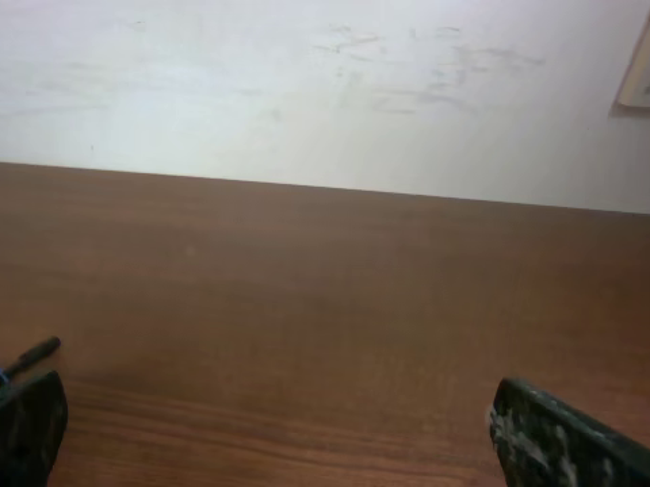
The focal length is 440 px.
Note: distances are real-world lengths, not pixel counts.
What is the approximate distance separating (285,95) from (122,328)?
0.360 meters

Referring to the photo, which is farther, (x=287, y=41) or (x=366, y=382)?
(x=287, y=41)

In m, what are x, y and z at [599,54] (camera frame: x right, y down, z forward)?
(0.316, -0.219, 0.538)

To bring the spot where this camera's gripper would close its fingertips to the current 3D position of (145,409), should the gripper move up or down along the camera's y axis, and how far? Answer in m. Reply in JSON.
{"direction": "down", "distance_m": 0.076}

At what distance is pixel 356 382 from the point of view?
324 mm

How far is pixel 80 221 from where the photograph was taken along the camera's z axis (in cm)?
49.1

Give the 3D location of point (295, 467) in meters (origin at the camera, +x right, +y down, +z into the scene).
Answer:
(-0.018, 0.133, 0.260)

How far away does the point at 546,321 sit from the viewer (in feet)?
1.338

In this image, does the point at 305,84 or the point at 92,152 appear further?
the point at 92,152

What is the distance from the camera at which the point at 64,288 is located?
14.99 inches

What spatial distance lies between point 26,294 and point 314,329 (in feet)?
0.856

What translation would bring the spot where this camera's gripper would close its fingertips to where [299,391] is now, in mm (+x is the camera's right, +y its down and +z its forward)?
(-8, 70, 216)

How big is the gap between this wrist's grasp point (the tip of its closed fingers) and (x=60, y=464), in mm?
228

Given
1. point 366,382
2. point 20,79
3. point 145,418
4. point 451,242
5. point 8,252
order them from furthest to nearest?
point 20,79, point 451,242, point 8,252, point 366,382, point 145,418

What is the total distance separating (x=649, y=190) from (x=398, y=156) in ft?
1.089

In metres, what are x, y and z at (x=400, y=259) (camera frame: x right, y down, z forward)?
(0.079, 0.016, 0.478)

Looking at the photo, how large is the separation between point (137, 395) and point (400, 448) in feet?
0.581

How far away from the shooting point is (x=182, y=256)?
0.445 meters

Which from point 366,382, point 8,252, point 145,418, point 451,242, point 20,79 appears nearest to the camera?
point 145,418

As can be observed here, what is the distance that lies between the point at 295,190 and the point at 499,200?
28.1 centimetres

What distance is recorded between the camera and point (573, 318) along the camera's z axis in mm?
416

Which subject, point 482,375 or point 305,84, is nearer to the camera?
point 482,375

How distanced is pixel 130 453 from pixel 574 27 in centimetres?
61.0

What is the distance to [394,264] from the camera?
46.8 centimetres

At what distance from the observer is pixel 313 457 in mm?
267

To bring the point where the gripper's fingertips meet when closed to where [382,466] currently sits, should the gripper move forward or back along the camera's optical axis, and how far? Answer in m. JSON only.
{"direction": "forward", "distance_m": 0.174}

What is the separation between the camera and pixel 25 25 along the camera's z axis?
1.725 feet
